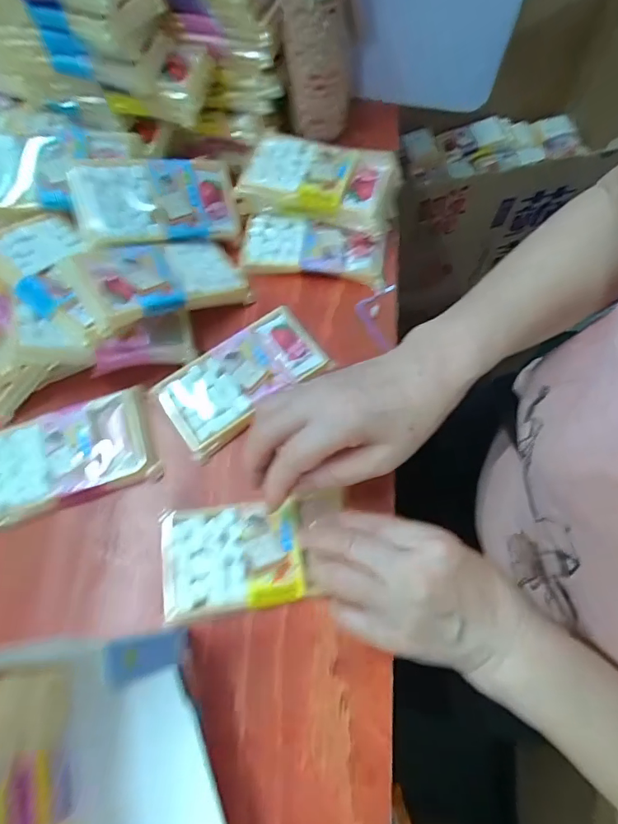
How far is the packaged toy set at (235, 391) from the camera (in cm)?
37.7
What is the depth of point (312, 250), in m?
0.417
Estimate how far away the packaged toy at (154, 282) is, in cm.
38.5
